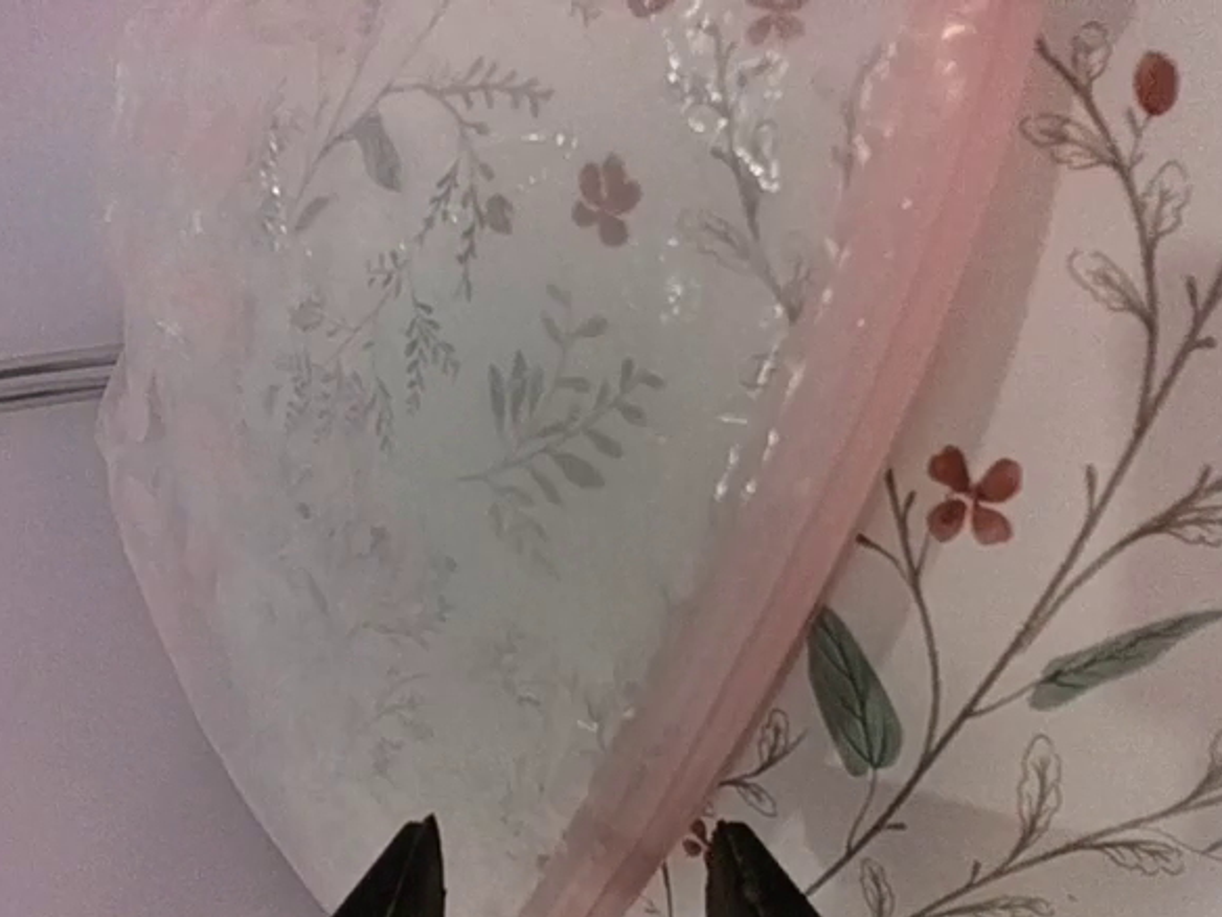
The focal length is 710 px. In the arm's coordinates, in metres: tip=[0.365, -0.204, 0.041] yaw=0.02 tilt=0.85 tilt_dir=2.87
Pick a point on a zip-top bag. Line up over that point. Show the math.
Zip-top bag: at (476, 417)
Spot straight below the gripper: (737, 750)
Error right in the image ≈ -0.075 m
Error up in the image ≈ 0.053 m
Image right, in the arm's axes = (cos(yaw), sin(yaw)) = (cos(0.02), sin(0.02)) = (1.000, 0.020)
Image up, in the arm's axes = (-sin(yaw), cos(yaw)) = (-0.020, 1.000)
Move = error right × image right + error up × image up = -0.075 × (1.000, 0.020) + 0.053 × (-0.020, 1.000) = (-0.076, 0.051) m
Target = tip + move = (0.365, -0.204) + (-0.076, 0.051) = (0.289, -0.153) m
Length of the move = √((-0.076)² + 0.051²) = 0.092 m
Lined up before moving (within 0.02 m)? 0.092 ≥ 0.02, so no
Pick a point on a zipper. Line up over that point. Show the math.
Zipper: at (852, 398)
Spot straight below the gripper: (737, 750)
Error right in the image ≈ 0.015 m
Error up in the image ≈ 0.063 m
Image right, in the arm's axes = (cos(yaw), sin(yaw)) = (cos(0.02), sin(0.02)) = (1.000, 0.020)
Image up, in the arm's axes = (-sin(yaw), cos(yaw)) = (-0.020, 1.000)
Move = error right × image right + error up × image up = 0.015 × (1.000, 0.020) + 0.063 × (-0.020, 1.000) = (0.014, 0.063) m
Target = tip + move = (0.365, -0.204) + (0.014, 0.063) = (0.379, -0.141) m
Length of the move = √(0.014² + 0.063²) = 0.065 m
Lined up before moving (within 0.02 m)? 0.065 ≥ 0.02, so no
